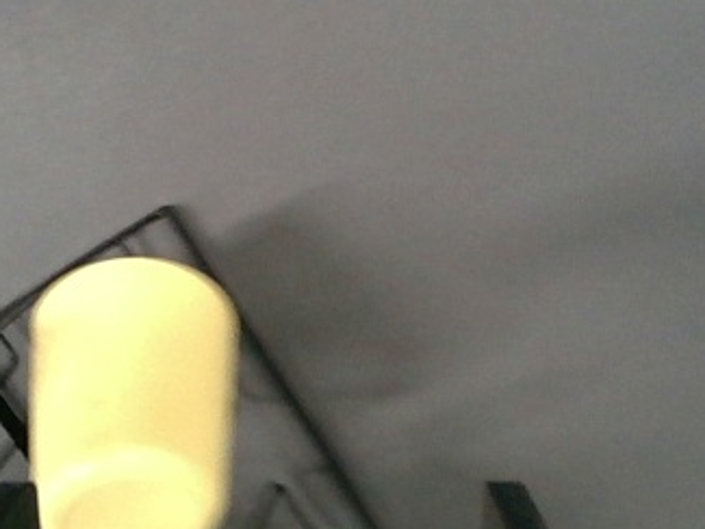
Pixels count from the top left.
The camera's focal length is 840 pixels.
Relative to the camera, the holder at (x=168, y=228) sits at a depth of 0.387 m.
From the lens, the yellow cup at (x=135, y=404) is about 0.248 m away.
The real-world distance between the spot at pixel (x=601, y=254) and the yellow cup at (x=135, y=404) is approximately 0.229 m.
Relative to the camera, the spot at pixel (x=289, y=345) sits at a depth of 0.403 m.
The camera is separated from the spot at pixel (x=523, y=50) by 0.362 m.
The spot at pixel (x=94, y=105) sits 0.373 m from the camera.
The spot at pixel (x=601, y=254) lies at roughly 0.387 m from the camera.
